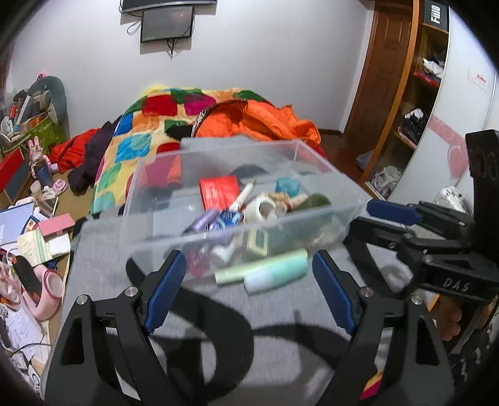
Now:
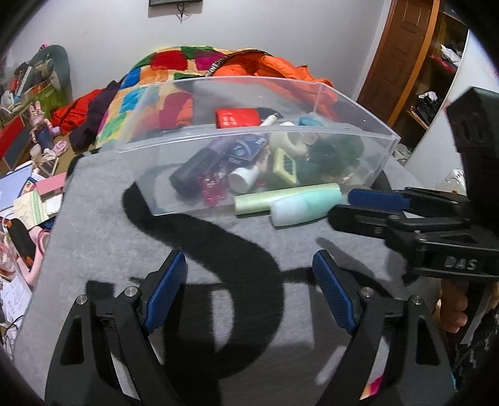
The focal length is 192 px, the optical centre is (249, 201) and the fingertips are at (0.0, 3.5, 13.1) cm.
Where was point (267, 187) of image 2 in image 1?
[242, 259]
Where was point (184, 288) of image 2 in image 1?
[180, 341]
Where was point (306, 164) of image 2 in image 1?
[277, 233]
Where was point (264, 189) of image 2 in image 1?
[240, 261]
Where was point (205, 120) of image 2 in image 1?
[193, 181]
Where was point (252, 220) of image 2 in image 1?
[231, 288]
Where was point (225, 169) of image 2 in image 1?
[207, 246]
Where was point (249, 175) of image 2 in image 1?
[226, 253]
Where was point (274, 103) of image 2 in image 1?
[257, 156]
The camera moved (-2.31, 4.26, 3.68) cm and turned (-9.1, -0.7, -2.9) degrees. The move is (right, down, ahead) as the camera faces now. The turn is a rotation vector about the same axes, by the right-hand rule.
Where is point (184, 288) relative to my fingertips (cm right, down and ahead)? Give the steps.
Match in image 1: (180, 341)
Lens distortion: too large to triangulate
Depth ≈ 11.2 cm
Right of the camera ≈ -4.3 cm
Down from the camera ≈ 5.7 cm
From the fingertips = (right, down, depth) - fingertips = (-4.3, 5.7, 11.2) - (0.0, 3.5, 13.1) = (-4.3, 2.2, -1.9) cm
If I closed now, would that point be between the fingertips? maybe
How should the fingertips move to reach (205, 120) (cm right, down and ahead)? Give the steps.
Match in image 1: (193, 181)
Lens distortion: too large to triangulate
Depth ≈ 24.5 cm
Right of the camera ≈ -6.1 cm
Down from the camera ≈ -11.3 cm
From the fingertips = (right, down, depth) - fingertips = (-6.1, -11.3, 24.5) - (0.0, 3.5, 13.1) = (-6.1, -14.8, 11.4) cm
If I closed now, would that point be between the fingertips? no
